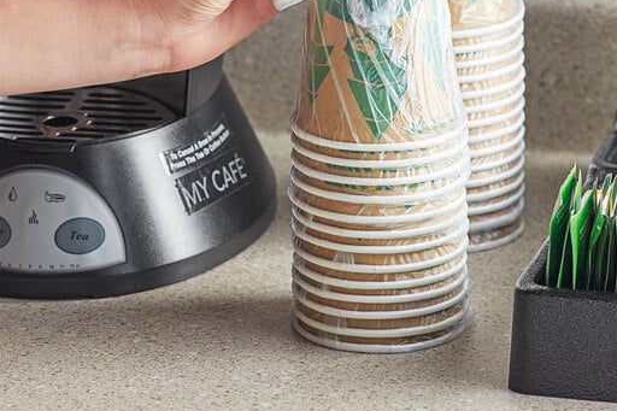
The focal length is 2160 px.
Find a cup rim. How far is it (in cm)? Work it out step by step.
Position in the image: (383, 346)
Endpoints: (301, 336), (465, 329)
Apparent span = √((465 − 301)² + (336 − 329)²) = 164 px
Physical span ≈ 8.2 cm
Distance = focal length × physical span / apparent span = 2160 × 8.2 / 164 = 108.0 cm
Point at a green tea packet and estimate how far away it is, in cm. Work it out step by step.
Position in the image: (559, 229)
Endpoints: (548, 286), (574, 165)
Apparent span = √((574 − 548)² + (286 − 165)²) = 124 px
Physical span ≈ 5.8 cm
Distance = focal length × physical span / apparent span = 2160 × 5.8 / 124 = 101.0 cm
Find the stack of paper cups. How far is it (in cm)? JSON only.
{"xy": [477, 19], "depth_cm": 117.6}
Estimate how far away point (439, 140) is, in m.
1.052
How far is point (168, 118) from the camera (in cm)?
118.5
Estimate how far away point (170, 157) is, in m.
1.166
